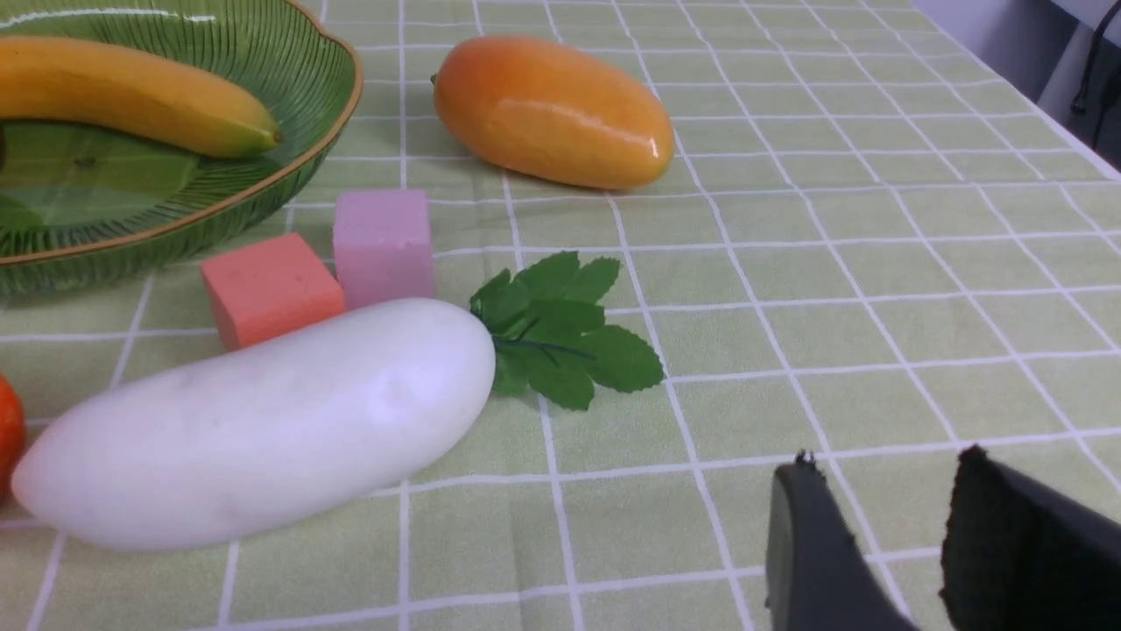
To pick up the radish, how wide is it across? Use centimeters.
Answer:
4.9
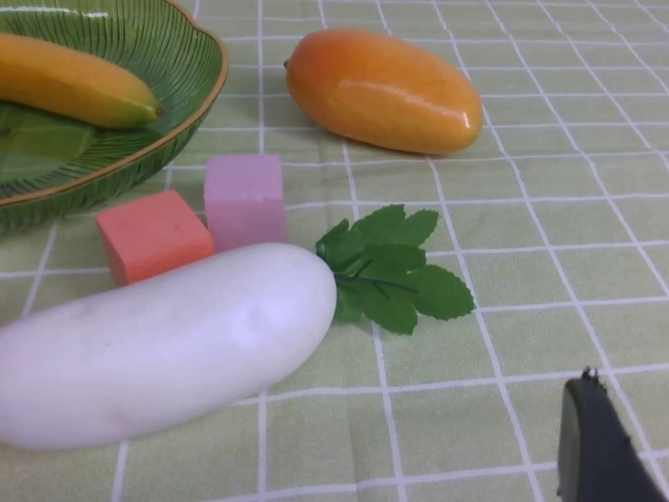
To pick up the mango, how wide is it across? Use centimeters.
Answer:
6.1
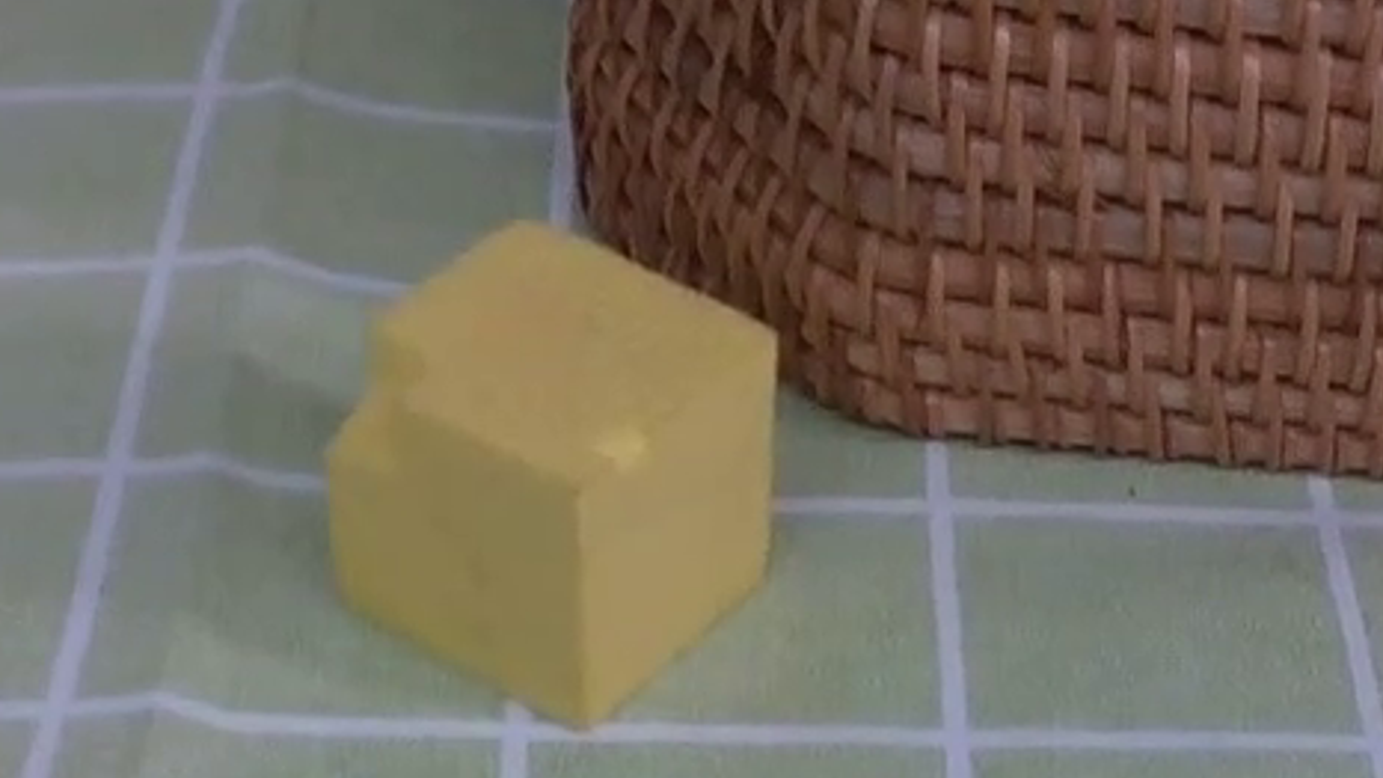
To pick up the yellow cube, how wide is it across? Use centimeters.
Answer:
4.8
